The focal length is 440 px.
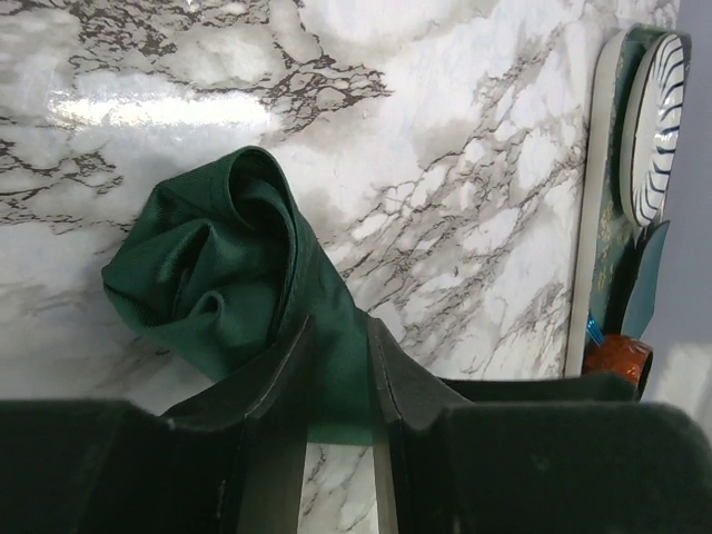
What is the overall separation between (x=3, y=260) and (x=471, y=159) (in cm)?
22.4

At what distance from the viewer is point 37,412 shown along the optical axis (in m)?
0.034

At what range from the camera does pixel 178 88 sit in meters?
0.131

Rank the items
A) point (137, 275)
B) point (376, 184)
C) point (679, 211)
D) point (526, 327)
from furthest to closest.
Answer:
1. point (679, 211)
2. point (526, 327)
3. point (376, 184)
4. point (137, 275)

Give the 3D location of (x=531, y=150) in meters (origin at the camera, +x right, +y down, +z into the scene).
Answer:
(0.124, -0.088, 0.312)

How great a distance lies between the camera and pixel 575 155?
0.377 metres

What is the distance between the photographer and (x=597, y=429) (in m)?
0.033

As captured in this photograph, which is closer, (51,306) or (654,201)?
(51,306)

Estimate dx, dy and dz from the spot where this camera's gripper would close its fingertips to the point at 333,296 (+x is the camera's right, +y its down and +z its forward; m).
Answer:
(-0.003, -0.010, 0.006)

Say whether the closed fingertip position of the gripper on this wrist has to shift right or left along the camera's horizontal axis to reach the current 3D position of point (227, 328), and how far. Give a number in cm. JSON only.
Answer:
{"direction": "left", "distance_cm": 2.9}

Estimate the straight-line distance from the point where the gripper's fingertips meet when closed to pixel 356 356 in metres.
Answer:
0.017

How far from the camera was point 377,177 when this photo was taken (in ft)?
0.664

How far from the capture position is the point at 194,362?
0.418ft

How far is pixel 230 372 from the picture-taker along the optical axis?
0.129 metres

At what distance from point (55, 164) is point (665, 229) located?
0.698 meters

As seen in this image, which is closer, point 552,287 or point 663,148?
point 552,287

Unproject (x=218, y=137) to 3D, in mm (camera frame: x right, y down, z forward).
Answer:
(-46, -45, 143)

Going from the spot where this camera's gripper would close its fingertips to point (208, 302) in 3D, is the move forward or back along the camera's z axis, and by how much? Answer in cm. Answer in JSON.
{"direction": "back", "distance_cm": 3.1}

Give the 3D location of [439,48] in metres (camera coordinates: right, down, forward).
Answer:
(0.040, -0.112, 0.216)

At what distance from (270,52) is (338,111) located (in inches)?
1.45

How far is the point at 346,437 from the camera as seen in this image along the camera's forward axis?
0.167 m

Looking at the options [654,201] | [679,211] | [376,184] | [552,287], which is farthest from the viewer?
[679,211]

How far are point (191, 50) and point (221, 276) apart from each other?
0.070 m

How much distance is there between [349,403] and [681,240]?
667mm

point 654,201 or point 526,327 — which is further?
point 654,201

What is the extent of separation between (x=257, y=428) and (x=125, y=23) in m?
0.115

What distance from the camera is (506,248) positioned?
1.037ft
